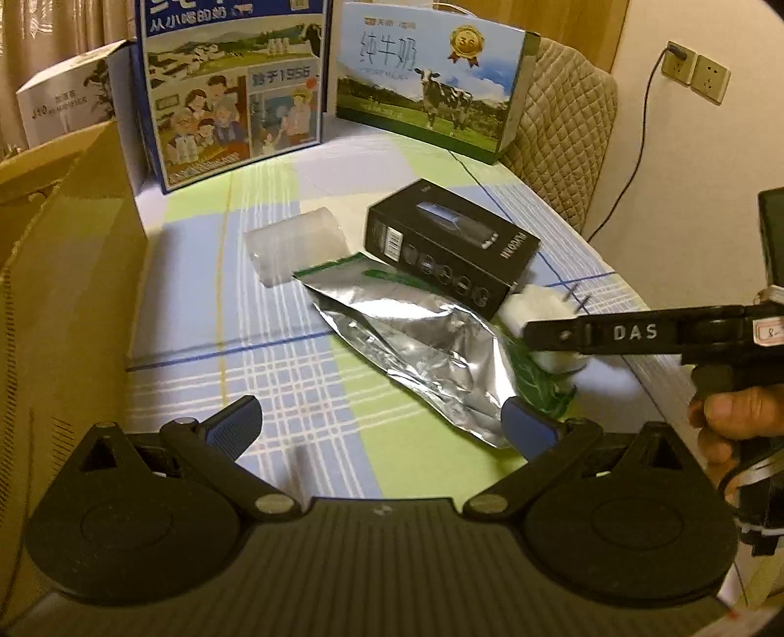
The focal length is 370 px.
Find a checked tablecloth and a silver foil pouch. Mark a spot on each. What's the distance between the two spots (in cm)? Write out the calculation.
Checked tablecloth: pixel (294, 382), depth ≈ 22.3 cm
Silver foil pouch: pixel (416, 343), depth ≈ 21.8 cm
Difference across the image ≈ 8.0 cm
Depth difference = 22.3 - 21.8 = 0.5 cm
Total distance = √(difference across the image² + depth difference²) = √(8.0² + 0.5²) = 8.0 cm
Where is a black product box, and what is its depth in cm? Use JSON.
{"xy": [451, 244], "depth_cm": 26.1}
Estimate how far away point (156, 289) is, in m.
0.26
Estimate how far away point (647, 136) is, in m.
0.61
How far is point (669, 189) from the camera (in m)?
0.60
